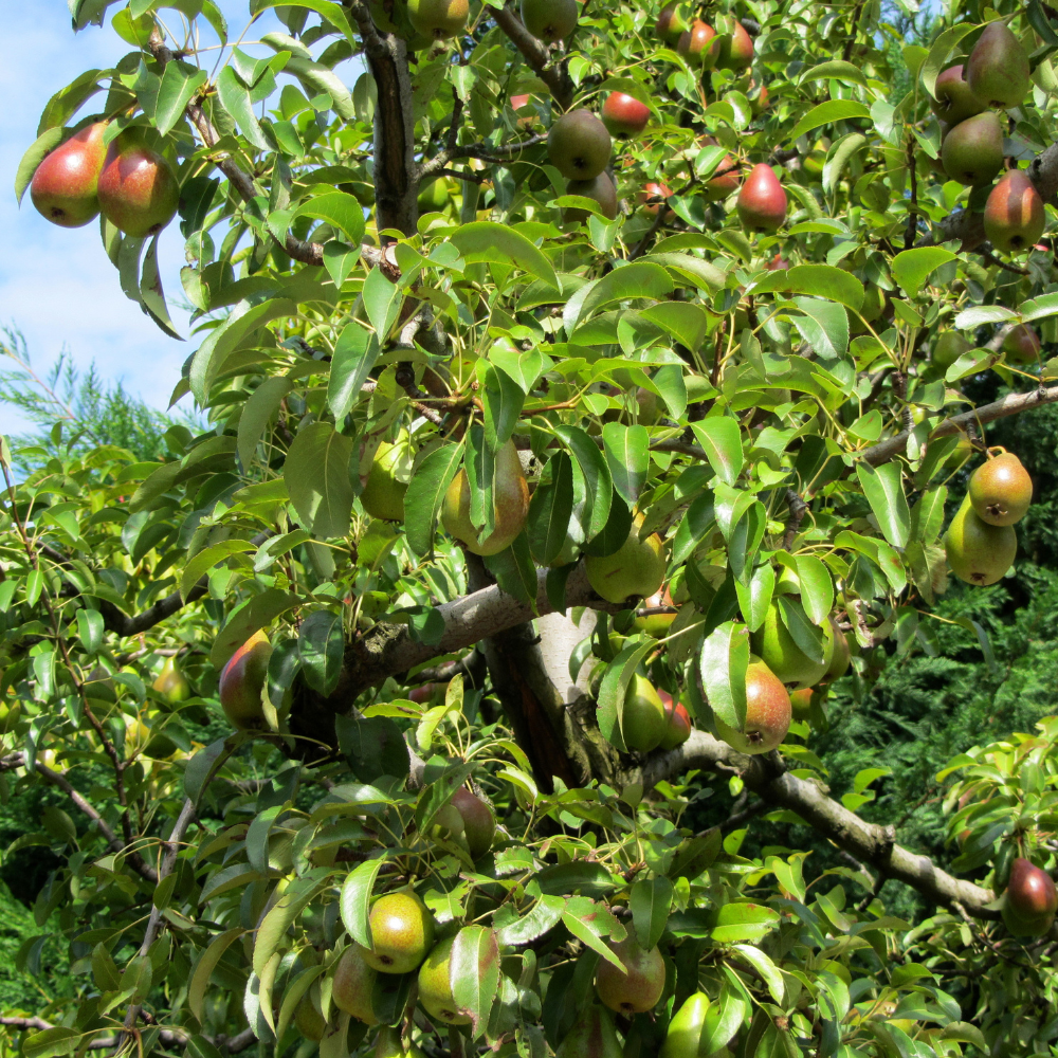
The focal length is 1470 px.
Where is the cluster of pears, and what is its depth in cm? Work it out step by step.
Location: (986, 133)
Endpoints: (984, 28), (1007, 252)
Size in the image = sqrt((1007 - 984)^2 + (252 - 28)^2) = 225 px
Physical size ≈ 21.3 cm
Distance from the camera = focal length * physical size / size in the image = 1470 * 21.3 / 225 = 139.2 cm
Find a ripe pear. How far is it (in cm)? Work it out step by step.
Location: (500, 503)
Endpoints: (463, 543), (521, 460)
Size in the image = sqrt((521 - 463)^2 + (543 - 460)^2) = 101 px
Physical size ≈ 7.2 cm
Distance from the camera = focal length * physical size / size in the image = 1470 * 7.2 / 101 = 104.8 cm
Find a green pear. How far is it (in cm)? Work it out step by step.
Location: (979, 547)
Endpoints: (954, 516), (1002, 576)
Size in the image = sqrt((1002 - 954)^2 + (576 - 516)^2) = 77 px
Physical size ≈ 6.8 cm
Distance from the camera = focal length * physical size / size in the image = 1470 * 6.8 / 77 = 129.8 cm
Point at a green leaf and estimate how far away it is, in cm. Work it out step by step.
Location: (321, 479)
Endpoints: (314, 422), (327, 539)
Size in the image = sqrt((327 - 314)^2 + (539 - 422)^2) = 118 px
Physical size ≈ 8.6 cm
Distance from the camera = focal length * physical size / size in the image = 1470 * 8.6 / 118 = 107.1 cm
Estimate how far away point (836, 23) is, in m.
2.02
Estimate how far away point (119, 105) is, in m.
1.11
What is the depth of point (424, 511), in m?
1.01
